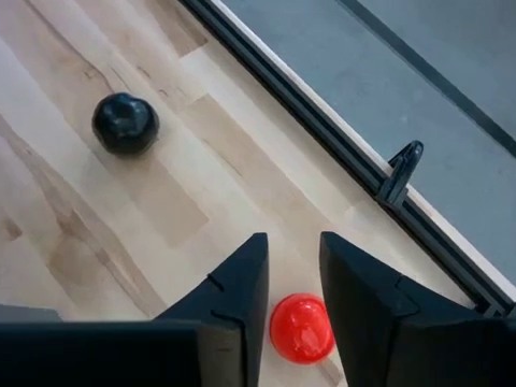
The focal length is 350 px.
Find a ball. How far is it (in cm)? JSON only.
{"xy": [301, 329], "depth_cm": 27.0}
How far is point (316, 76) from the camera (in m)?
1.476
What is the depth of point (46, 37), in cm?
37.8
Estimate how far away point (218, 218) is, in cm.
33.3
